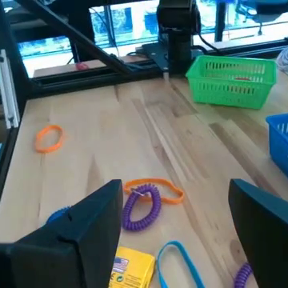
1. Is the yellow block at (131,270) still farther away than 15 cm along the line the tool tip is pointing? Answer yes or no.
no
2. lateral offset of the yellow block at (131,270) from the gripper fingers (centimetres)? Count right as positive.
-3.3
3. In the gripper's frame of reference, is the yellow block at (131,270) up or down from the jaws' axis, and how much (centimetres)? Count down as positive.
+13.3
